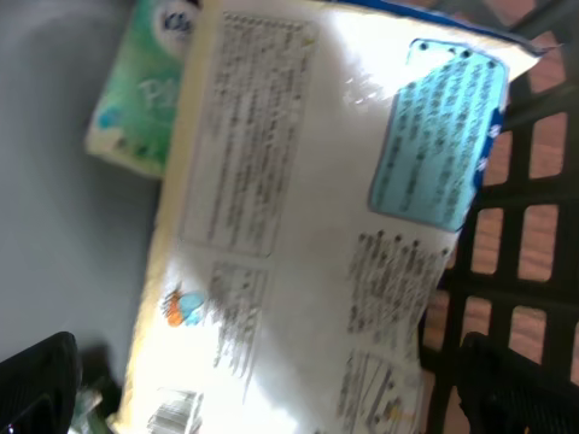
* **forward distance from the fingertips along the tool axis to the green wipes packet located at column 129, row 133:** 0.088 metres.
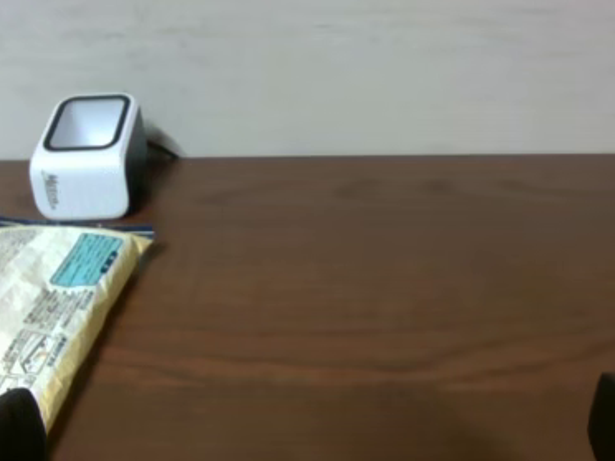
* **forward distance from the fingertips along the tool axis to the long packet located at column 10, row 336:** 0.195 metres.
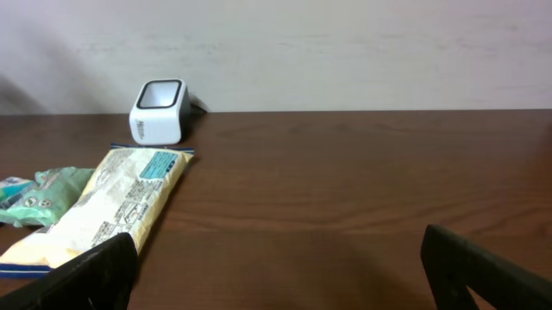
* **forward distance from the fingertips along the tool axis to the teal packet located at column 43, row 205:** 0.196 metres.
